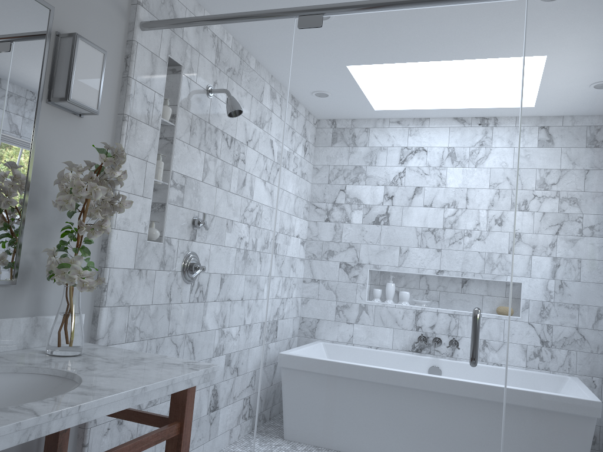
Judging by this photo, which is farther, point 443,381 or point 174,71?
point 174,71

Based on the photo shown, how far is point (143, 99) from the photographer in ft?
19.1

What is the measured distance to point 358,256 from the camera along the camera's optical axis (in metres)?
6.14

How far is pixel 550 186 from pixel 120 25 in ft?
17.5

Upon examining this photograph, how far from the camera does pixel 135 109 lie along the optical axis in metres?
5.76

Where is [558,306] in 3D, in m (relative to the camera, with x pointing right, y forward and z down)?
(2.68, 5.45, 0.84)

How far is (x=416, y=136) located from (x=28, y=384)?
587cm

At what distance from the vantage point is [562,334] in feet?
17.5

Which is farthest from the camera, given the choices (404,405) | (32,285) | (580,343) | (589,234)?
(589,234)

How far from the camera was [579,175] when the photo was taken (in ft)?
19.8

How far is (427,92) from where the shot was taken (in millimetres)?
6741

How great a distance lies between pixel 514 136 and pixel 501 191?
30.9 inches

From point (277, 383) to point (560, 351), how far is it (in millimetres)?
2897

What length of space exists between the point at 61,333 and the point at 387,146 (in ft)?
18.2

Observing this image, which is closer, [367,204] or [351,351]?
[351,351]

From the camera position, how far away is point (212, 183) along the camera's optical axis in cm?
567

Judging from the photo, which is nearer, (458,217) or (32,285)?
(32,285)

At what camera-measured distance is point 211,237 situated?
5.38 meters

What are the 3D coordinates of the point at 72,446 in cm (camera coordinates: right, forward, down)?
(-91, 208, 88)

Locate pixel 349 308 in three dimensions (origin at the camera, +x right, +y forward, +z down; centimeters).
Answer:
(54, 588, 92)

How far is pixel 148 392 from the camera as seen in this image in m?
1.47

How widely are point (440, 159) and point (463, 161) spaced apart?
0.90 ft

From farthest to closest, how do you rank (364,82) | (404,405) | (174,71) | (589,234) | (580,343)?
(364,82), (174,71), (589,234), (580,343), (404,405)
